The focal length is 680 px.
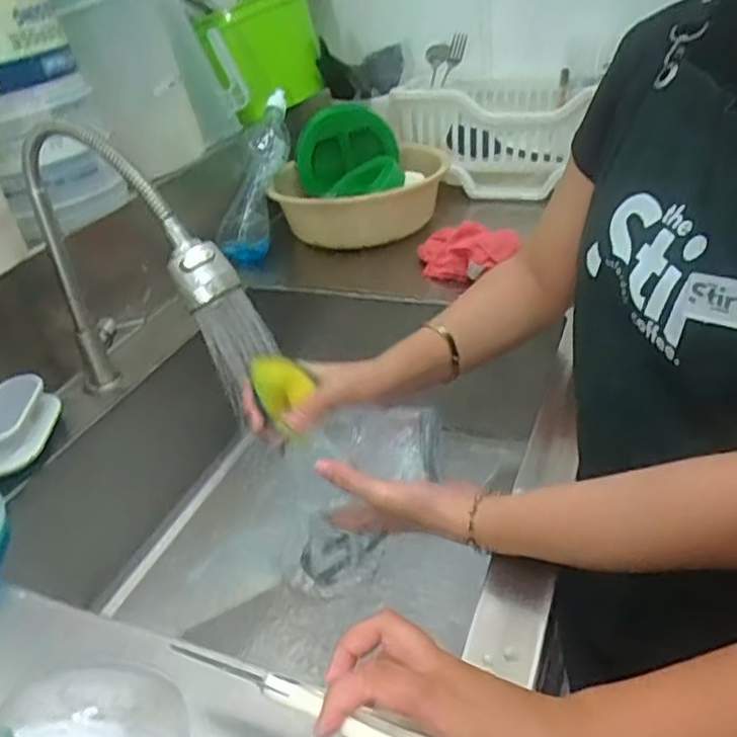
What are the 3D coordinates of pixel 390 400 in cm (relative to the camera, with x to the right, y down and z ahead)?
(1.9, 2.8, 59.6)

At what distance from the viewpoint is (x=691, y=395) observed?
438 mm

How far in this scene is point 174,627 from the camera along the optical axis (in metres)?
0.761

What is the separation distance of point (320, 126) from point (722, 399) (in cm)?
79.5

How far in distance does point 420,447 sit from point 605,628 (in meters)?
0.295

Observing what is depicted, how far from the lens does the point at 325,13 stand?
3.875 feet

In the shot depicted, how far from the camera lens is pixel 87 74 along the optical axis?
2.476ft

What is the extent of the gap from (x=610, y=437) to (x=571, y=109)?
687 mm

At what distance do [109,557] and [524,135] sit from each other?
886 mm

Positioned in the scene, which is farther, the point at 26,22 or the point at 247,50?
the point at 247,50

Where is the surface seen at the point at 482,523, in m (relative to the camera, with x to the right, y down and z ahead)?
(0.082, 0.111, 0.489)

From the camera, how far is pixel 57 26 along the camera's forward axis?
71.3 centimetres

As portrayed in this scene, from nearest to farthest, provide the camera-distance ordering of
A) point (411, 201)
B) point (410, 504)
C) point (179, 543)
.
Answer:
point (410, 504) → point (179, 543) → point (411, 201)

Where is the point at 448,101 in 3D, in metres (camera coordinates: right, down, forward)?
(0.123, -0.408, 1.043)

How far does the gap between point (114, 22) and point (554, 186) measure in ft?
2.261

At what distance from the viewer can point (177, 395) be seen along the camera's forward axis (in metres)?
0.896

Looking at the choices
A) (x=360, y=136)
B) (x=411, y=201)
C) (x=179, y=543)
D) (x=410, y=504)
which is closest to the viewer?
(x=410, y=504)

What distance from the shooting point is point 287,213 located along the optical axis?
993mm

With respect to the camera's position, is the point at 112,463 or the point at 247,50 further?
the point at 247,50

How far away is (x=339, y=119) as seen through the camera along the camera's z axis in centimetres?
103.2

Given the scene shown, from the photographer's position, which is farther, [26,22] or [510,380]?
[510,380]

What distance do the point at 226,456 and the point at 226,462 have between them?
0.039ft

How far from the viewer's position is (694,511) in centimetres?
37.9
